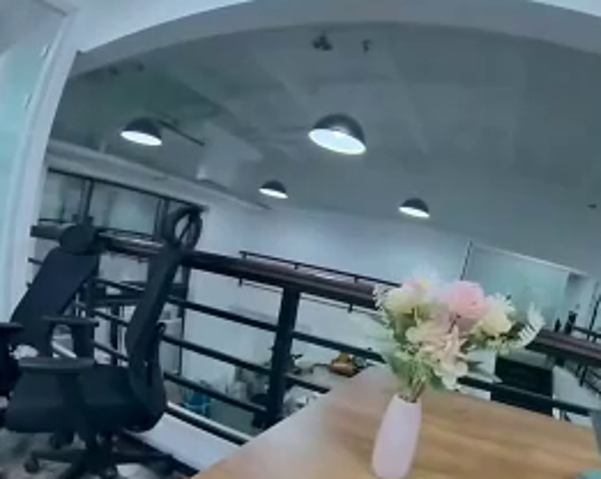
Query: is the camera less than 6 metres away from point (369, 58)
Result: yep
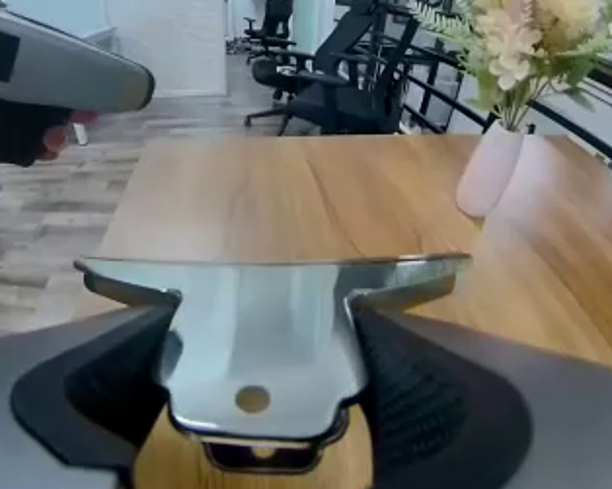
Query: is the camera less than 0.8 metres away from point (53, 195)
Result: nope
